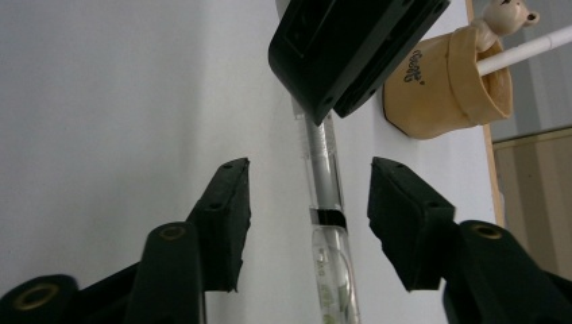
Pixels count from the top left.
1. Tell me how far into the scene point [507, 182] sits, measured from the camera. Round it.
1.25 meters
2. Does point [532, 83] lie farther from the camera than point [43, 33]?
Yes
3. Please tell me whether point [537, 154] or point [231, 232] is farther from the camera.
Point [537, 154]
